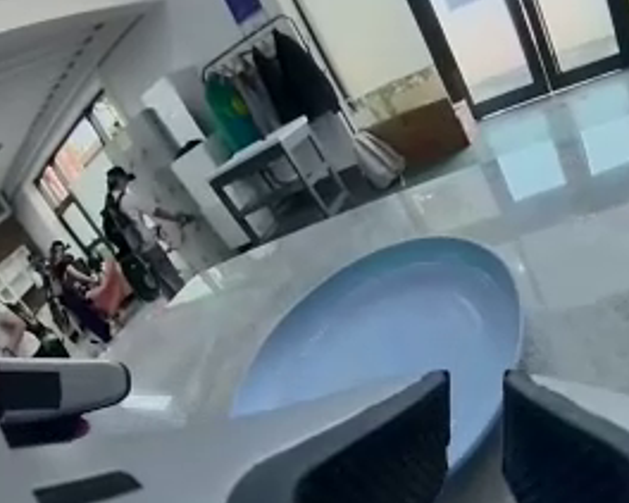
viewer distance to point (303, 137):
233 centimeters.
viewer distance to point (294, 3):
277 centimeters.
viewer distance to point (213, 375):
46 centimeters.
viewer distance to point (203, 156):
321 centimeters.
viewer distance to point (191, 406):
43 centimeters.
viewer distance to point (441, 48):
251 centimeters.
